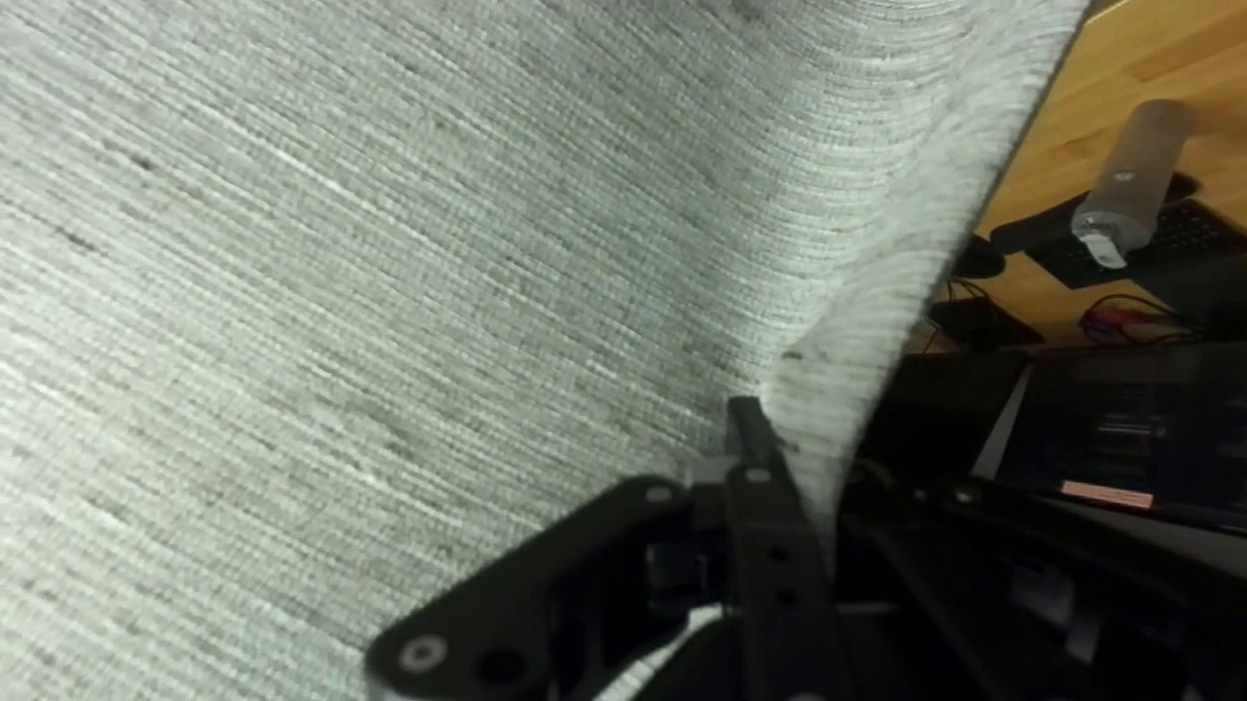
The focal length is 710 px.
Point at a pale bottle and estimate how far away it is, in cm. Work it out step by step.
Location: (1134, 175)
Edge pixels: (1093, 258), (1182, 103)
Size in the image = sqrt((1182 - 1093)**2 + (258 - 103)**2) = 179 px
Real size ~ 24.5 cm
Depth = focal length * real size / size in the image = 710 * 24.5 / 179 = 97.2 cm
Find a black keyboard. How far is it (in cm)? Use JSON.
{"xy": [1190, 236], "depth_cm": 121.5}
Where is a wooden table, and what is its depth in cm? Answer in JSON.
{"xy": [1168, 58], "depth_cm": 93.6}
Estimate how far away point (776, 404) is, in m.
0.159
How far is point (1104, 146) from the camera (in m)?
1.133
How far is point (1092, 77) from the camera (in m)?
1.026
